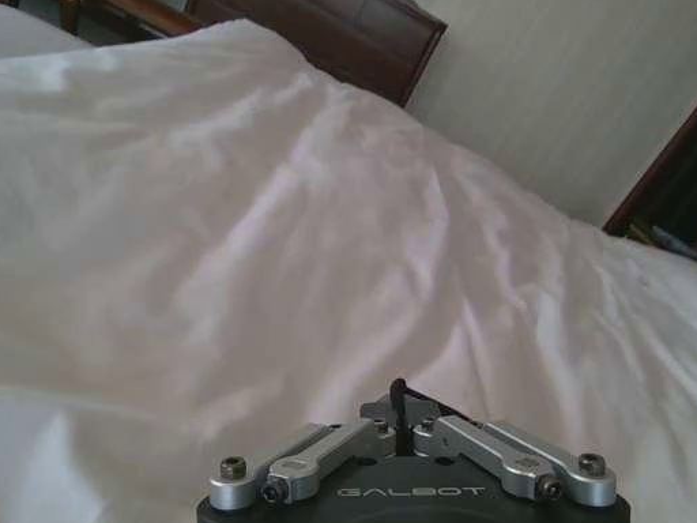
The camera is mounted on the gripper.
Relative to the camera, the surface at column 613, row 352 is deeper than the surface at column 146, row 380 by 0.32 m.
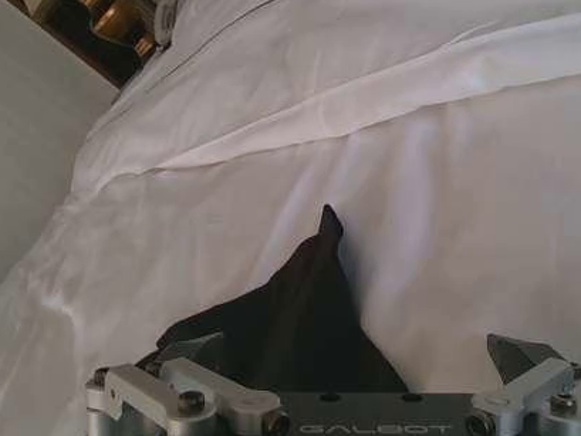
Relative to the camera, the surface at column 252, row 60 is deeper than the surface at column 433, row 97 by 0.27 m.
